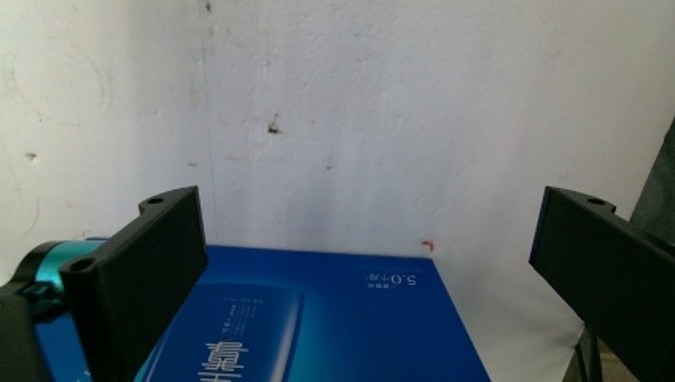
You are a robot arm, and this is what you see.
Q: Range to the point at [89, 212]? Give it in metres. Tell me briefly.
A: The estimated depth of the point at [89, 212] from the camera is 0.233m.
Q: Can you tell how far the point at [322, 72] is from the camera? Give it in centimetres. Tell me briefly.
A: Seen from the camera, the point at [322, 72] lies at a depth of 20.5cm.
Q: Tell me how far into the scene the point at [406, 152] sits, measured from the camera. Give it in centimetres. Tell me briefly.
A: Measured from the camera, the point at [406, 152] is 22.5cm away.
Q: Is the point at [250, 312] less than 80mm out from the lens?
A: nope
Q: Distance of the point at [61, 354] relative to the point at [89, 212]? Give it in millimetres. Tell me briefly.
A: Measured point to point, the point at [89, 212] and the point at [61, 354] are 120mm apart.
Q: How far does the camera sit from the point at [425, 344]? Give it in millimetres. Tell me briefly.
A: The camera sees the point at [425, 344] at a depth of 176mm.
